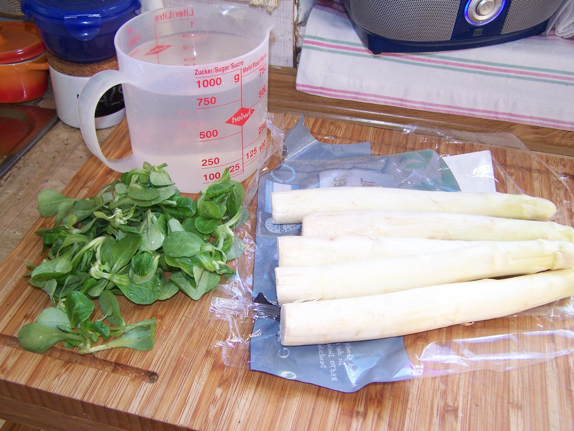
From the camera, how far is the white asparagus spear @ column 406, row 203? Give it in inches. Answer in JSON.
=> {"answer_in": 23.7}
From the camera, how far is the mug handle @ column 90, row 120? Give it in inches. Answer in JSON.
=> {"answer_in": 22.5}
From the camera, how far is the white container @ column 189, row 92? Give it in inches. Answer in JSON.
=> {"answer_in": 22.8}
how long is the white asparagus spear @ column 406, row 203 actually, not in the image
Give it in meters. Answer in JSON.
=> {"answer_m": 0.224}
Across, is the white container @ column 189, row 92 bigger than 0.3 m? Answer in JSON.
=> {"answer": false}
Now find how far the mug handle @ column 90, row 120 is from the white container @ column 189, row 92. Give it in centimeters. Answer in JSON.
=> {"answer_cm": 7.6}
